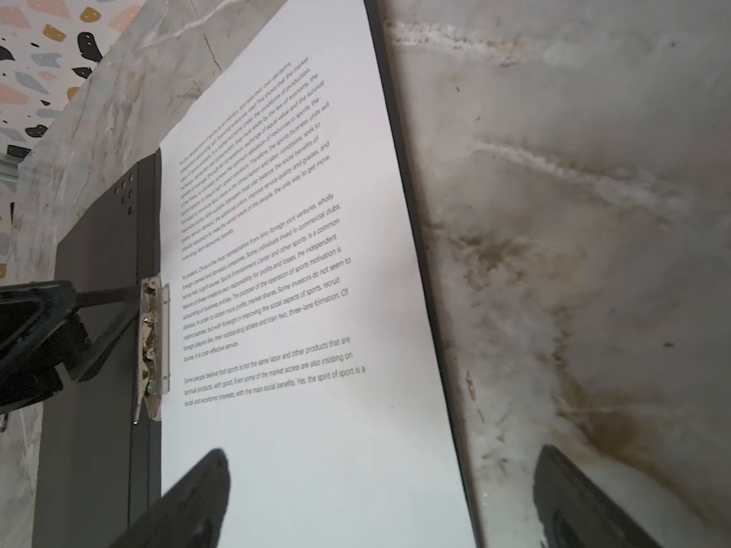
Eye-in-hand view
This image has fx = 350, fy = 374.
far object the sheet @ (295, 228) vs the clip @ (154, 346):
the clip
the spot at (642, 314) or the spot at (428, 196) in front:
the spot at (642, 314)
viewer distance to the spot at (73, 303):
0.215 m
the spot at (509, 355) observed depth:
0.116 m
the spot at (637, 263) camera distance:
0.097 m
range the spot at (73, 303) to the clip @ (154, 346):
0.057 m
sensor-to-spot at (585, 88) distance:
0.109 m
